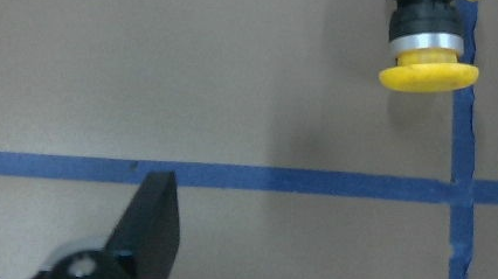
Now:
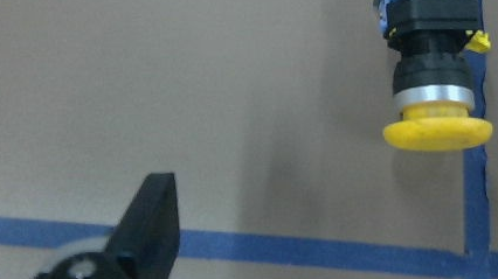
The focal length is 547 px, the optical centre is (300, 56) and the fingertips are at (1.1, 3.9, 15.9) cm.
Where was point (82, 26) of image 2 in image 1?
out of view
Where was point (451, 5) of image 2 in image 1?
out of view
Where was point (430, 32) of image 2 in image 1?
out of view
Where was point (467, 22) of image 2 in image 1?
out of view
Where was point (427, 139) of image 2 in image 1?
[419, 82]
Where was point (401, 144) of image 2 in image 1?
[395, 86]
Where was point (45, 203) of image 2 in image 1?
[74, 141]
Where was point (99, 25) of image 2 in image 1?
out of view
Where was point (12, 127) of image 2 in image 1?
[40, 74]
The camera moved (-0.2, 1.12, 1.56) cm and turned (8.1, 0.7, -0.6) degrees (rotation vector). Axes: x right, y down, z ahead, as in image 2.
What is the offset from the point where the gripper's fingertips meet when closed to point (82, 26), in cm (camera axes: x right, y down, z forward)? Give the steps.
In image 1: out of view, so can't triangulate
Estimated depth ~ 23.0 cm
Right of the camera = (x - centre x) * depth / focal length = (82 - 300) * 23.0 / 547 = -9.2 cm
Down from the camera = (y - centre y) * depth / focal length = (26 - 56) * 23.0 / 547 = -1.3 cm
From the fingertips = (right, down, depth) - fingertips = (-9.2, -1.3, 23.0) - (1.1, 3.9, 15.9) = (-10.3, -5.2, 7.1) cm
Between the fingers? no
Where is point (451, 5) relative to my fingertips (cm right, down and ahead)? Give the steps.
In image 1: out of view, so can't triangulate
Estimated depth ~ 20.1 cm
Right of the camera = (x - centre x) * depth / focal length = (451 - 300) * 20.1 / 547 = 5.5 cm
Down from the camera = (y - centre y) * depth / focal length = (5 - 56) * 20.1 / 547 = -1.9 cm
From the fingertips = (right, down, depth) - fingertips = (5.5, -1.9, 20.1) - (1.1, 3.9, 15.9) = (4.4, -5.8, 4.2) cm
Between the fingers? no
